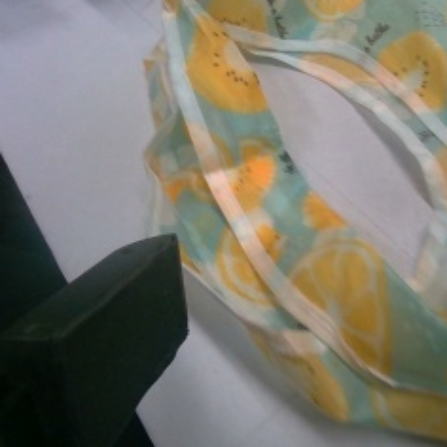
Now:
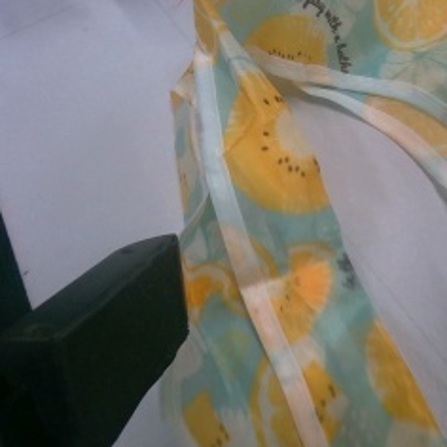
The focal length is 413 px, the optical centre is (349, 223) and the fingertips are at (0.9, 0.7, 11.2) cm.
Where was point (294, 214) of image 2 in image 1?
[241, 113]
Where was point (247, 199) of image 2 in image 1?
[205, 101]
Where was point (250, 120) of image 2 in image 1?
[205, 47]
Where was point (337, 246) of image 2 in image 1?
[278, 144]
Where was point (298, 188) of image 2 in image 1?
[243, 93]
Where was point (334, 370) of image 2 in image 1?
[279, 226]
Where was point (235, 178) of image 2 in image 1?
[195, 87]
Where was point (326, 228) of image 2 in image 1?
[267, 126]
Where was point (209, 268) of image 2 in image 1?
[180, 173]
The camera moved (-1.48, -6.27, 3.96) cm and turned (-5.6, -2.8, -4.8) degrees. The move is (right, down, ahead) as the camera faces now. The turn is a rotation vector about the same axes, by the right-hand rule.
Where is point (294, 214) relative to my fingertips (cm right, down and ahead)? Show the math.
Same point in image 1: (241, 113)
Lens distortion: small
Without the rotation = (241, 113) rotated by (5.6, 2.8, 4.8) degrees = (271, 62)
Parallax in y = 62 - 214 = -152 px
Pixels from centre = 62 - 223 = -161 px
Depth = (focal length · move down - pixels from centre · move ahead) / parallax = (413 · (-6.27) - (-161) · 3.96) / (-152) = (-2589.51 - (-637.56)) / (-152) = -1951.95 / (-152) = 12.8 cm
Right of the camera = (x - centre x) · depth / focal length = (294 - 349) · 12.8 / 413 = -1.7 cm
Down from the camera = (y - centre y) · depth / focal length = (214 - 223) · 12.8 / 413 = -0.3 cm
From the fingertips = (right, down, depth) - fingertips = (-1.7, -0.3, 12.8) - (0.9, 0.7, 11.2) = (-2.6, -1.0, 1.6) cm
Between the fingers? no
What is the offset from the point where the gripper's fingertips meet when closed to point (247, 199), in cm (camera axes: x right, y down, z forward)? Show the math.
Same point in image 1: (205, 101)
Lens distortion: small
Without the rotation = (205, 101) rotated by (5.6, 2.8, 4.8) degrees = (235, 47)
Parallax in y = 47 - 199 = -152 px
Pixels from centre = 47 - 223 = -176 px
Depth = (focal length · move down - pixels from centre · move ahead) / parallax = (413 · (-6.27) - (-176) · 3.96) / (-152) = (-2589.51 - (-696.96)) / (-152) = -1892.55 / (-152) = 12.5 cm
Right of the camera = (x - centre x) · depth / focal length = (247 - 349) · 12.5 / 413 = -3.1 cm
Down from the camera = (y - centre y) · depth / focal length = (199 - 223) · 12.5 / 413 = -0.7 cm
From the fingertips = (right, down, depth) - fingertips = (-3.1, -0.7, 12.5) - (0.9, 0.7, 11.2) = (-4.0, -1.4, 1.3) cm
Between the fingers? no
